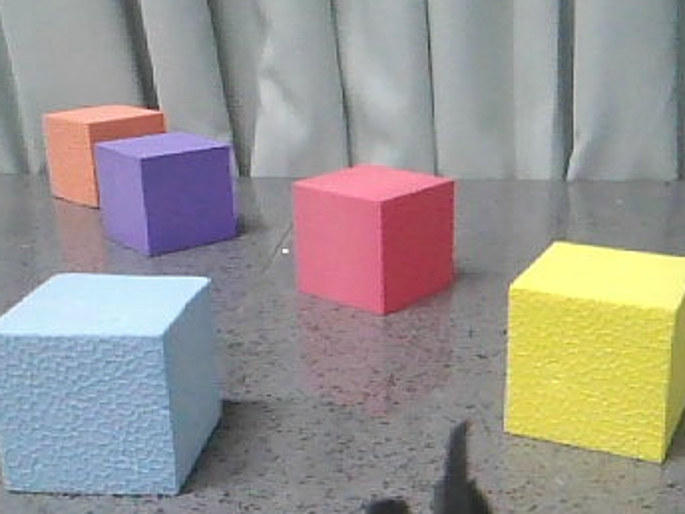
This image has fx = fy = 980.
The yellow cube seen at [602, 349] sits 34.0 cm from the camera.
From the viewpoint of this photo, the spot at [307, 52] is 76.4 cm away.
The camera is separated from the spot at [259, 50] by 78.5 cm.
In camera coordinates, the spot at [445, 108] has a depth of 76.6 cm.
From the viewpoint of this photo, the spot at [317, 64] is 76.8 cm away.
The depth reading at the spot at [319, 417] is 38.8 cm.
